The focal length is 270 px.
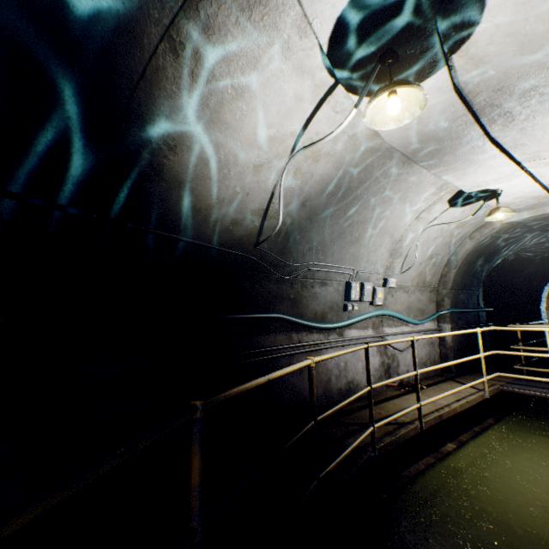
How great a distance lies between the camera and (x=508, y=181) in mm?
4617

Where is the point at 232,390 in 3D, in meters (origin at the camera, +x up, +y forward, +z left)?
(-0.63, 1.49, 0.23)

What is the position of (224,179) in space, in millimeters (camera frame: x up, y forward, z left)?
(1025, 2969, 543)

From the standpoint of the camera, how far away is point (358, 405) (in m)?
4.89

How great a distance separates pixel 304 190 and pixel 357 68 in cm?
161

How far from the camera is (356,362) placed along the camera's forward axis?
5.48 meters

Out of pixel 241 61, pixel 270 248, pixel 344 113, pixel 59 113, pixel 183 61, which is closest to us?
pixel 59 113

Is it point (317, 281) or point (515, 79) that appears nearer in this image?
point (515, 79)

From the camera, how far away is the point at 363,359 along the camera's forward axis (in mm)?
5605

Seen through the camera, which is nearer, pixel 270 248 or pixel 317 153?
pixel 317 153

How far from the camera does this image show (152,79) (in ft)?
6.52

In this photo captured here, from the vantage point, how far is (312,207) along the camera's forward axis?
4188 mm

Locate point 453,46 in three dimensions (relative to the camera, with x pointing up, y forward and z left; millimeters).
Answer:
(1927, 2322, -1513)

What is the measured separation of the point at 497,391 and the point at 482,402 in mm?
631

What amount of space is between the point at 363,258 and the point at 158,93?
4.52 m

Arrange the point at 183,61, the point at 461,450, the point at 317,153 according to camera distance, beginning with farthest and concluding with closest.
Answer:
the point at 461,450 > the point at 317,153 > the point at 183,61

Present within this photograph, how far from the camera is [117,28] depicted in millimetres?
1674

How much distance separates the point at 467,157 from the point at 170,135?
155 inches

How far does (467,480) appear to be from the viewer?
4.26 metres

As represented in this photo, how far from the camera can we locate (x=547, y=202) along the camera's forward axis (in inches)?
219

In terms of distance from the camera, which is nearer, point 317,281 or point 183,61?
point 183,61

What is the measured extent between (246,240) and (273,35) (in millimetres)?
2085

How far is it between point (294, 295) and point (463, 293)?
6774 millimetres
